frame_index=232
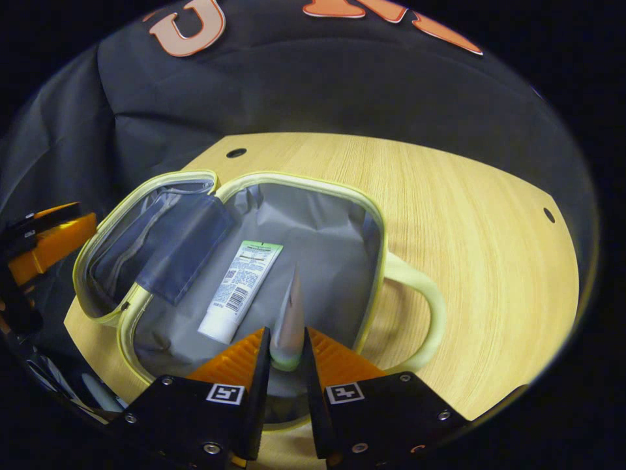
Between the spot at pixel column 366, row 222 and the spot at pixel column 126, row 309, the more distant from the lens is the spot at pixel column 366, row 222.
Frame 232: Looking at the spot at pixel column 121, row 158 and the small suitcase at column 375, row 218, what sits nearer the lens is the small suitcase at column 375, row 218.
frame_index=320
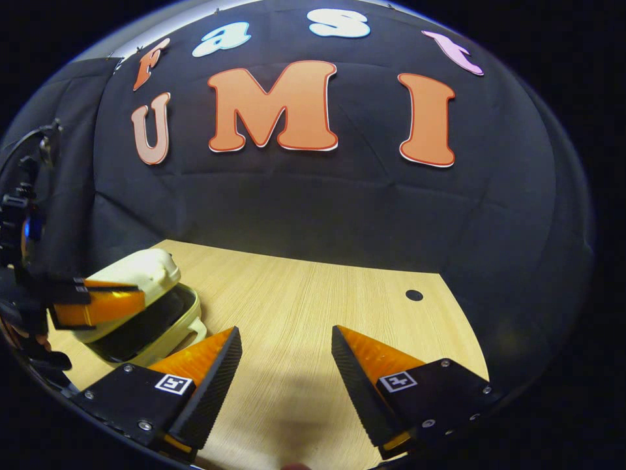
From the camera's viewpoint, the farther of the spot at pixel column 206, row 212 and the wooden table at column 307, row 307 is the spot at pixel column 206, row 212.
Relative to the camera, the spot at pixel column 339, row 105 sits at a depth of 415mm.
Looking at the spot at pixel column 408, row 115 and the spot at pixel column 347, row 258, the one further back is the spot at pixel column 347, row 258.
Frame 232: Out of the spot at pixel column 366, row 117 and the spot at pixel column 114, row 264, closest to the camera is the spot at pixel column 114, row 264.
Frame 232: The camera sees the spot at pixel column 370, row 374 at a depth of 76mm.
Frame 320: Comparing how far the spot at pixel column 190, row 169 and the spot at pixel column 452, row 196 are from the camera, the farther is the spot at pixel column 190, row 169.
